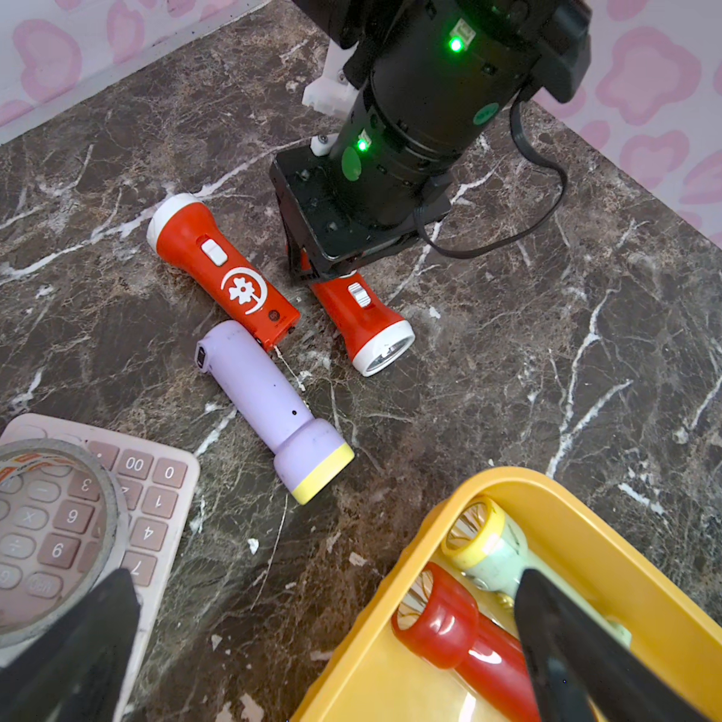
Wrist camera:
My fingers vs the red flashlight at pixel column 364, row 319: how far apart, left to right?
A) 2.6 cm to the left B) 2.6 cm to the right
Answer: B
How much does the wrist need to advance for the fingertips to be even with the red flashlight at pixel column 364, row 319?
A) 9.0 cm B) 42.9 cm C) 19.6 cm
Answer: C
